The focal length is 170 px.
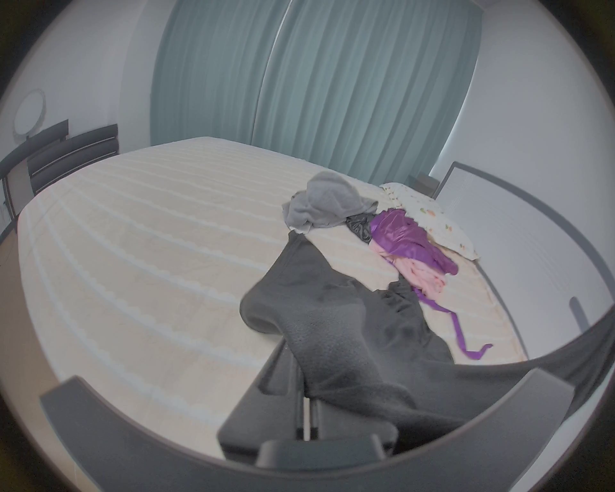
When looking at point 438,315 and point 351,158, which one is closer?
point 438,315

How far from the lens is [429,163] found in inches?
49.27

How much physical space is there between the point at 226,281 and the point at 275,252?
0.363ft

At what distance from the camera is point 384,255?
0.420 m

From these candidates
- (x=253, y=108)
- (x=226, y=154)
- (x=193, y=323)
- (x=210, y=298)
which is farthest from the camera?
(x=253, y=108)

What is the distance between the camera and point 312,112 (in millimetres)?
1181

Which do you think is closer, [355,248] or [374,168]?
[355,248]

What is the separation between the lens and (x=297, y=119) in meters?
1.233

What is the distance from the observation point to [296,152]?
1.419 m

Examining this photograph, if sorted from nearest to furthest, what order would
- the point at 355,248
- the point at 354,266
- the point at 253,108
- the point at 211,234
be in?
the point at 211,234 < the point at 354,266 < the point at 355,248 < the point at 253,108

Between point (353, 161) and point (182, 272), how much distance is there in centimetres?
154.5

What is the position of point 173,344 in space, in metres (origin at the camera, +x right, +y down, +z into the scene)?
(-0.164, 0.121, 0.150)

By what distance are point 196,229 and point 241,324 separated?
0.731ft

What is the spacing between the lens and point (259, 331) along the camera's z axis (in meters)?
0.199

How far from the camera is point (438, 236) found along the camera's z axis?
618mm

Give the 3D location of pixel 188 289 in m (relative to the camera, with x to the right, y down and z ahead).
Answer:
(-0.176, 0.064, 0.210)

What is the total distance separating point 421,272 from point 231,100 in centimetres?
194.8

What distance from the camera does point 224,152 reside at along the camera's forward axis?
31.66 inches

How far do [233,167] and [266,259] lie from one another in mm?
550

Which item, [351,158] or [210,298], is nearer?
[210,298]

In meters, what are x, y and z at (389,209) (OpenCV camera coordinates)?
(0.259, -0.115, 0.479)

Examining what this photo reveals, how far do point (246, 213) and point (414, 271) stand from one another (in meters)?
0.440

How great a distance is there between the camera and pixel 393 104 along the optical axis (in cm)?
101.0
